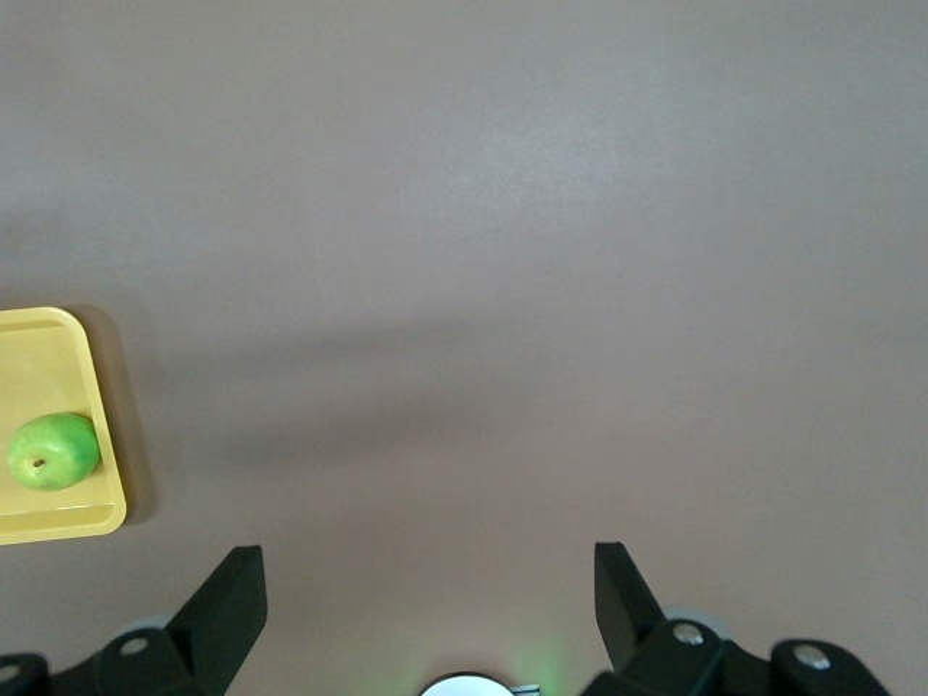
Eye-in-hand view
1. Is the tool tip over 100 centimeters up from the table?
no
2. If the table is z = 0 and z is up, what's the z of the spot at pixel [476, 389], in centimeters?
0
